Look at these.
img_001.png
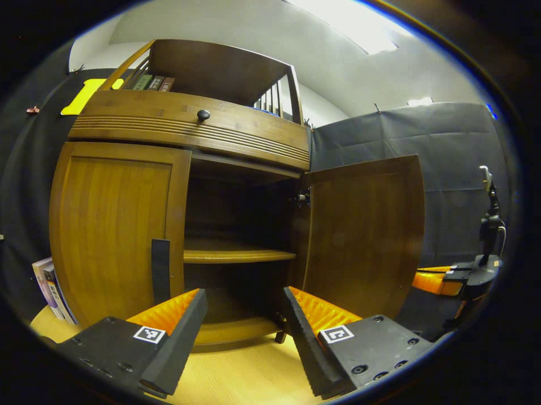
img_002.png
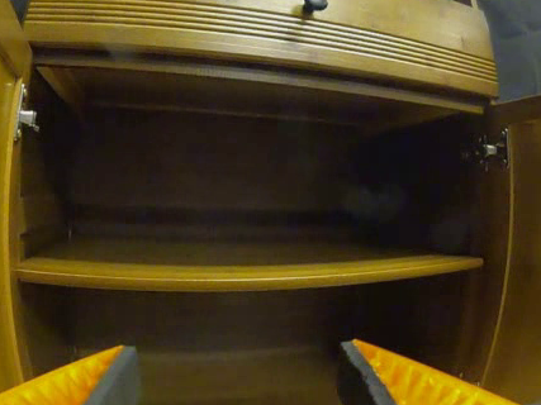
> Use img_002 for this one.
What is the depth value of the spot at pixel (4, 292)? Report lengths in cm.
Around 27.2 cm.
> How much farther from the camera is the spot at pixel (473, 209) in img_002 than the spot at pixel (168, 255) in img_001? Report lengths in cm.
26.2 cm.
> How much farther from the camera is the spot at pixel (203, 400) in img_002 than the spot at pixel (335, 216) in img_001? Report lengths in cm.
23.1 cm.
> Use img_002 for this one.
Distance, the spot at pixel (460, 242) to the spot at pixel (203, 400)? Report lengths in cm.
Around 48.4 cm.
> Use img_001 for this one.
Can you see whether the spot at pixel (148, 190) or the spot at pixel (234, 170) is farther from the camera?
The spot at pixel (234, 170).
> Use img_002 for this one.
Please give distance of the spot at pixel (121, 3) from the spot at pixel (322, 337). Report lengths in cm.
Around 76.9 cm.
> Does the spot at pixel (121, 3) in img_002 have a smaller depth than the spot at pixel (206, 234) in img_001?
Yes.
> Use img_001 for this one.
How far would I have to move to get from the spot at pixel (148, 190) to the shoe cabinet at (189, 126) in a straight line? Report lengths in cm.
Around 16.3 cm.
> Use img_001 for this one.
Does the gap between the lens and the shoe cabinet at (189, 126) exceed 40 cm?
No.
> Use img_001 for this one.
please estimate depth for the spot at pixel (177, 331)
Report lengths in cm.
Around 6.6 cm.
